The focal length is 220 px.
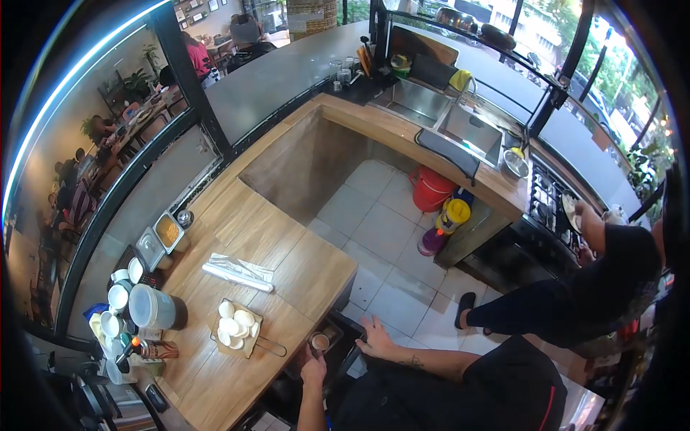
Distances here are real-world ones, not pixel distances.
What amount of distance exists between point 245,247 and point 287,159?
569 mm

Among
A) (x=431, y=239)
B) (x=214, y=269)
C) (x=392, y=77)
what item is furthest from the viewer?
(x=431, y=239)

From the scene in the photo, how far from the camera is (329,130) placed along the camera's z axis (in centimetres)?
128.9

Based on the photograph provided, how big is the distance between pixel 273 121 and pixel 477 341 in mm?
1943

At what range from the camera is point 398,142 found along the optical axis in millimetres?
949

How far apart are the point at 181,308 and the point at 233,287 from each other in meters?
0.236

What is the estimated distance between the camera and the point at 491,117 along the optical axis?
1066 millimetres

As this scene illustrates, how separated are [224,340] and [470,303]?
1.616m

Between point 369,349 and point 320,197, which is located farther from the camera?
point 320,197

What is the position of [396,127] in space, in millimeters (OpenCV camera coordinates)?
(249, -421, 946)

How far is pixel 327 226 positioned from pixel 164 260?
120.0cm

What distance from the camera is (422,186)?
60.81 inches

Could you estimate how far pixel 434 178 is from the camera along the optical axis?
4.619ft

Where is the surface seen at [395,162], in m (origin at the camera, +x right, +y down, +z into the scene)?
(0.477, -0.504, 1.915)

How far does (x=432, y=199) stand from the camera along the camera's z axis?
1569mm

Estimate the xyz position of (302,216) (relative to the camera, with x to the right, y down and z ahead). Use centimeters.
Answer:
(-29.2, -1.2, 157.2)

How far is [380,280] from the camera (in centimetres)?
153.5

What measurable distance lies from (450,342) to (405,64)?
6.383 ft

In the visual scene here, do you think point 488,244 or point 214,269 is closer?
point 214,269

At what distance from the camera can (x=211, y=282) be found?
0.642m

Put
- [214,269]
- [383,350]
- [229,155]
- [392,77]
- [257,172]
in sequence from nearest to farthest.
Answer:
1. [383,350]
2. [214,269]
3. [229,155]
4. [257,172]
5. [392,77]

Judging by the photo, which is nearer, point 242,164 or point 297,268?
point 297,268

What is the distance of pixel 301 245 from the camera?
2.331 feet
